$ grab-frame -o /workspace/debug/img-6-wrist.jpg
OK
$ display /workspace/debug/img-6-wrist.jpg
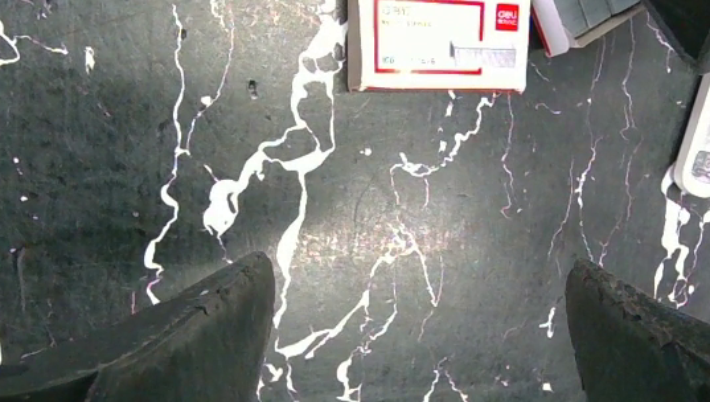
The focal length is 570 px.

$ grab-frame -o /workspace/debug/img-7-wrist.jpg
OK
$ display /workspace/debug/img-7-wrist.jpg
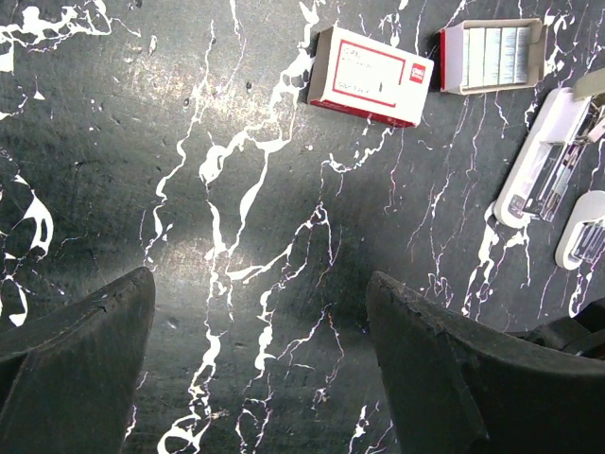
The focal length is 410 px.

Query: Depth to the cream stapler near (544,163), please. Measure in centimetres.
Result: 30.1cm
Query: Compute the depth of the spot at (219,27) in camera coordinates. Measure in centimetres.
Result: 20.0cm
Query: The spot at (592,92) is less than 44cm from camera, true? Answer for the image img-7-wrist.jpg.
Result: Yes
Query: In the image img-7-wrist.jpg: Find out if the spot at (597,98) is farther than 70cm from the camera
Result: No
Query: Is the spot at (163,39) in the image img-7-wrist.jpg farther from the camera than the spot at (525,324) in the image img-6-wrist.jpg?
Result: No
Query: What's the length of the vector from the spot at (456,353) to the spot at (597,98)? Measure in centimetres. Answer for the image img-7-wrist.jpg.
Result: 29.8cm
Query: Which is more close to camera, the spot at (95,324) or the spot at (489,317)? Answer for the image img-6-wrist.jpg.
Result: The spot at (95,324)
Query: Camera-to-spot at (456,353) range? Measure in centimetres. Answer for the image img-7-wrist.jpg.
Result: 8.3cm
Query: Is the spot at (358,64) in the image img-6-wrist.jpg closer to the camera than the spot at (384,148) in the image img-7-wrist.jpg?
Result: Yes
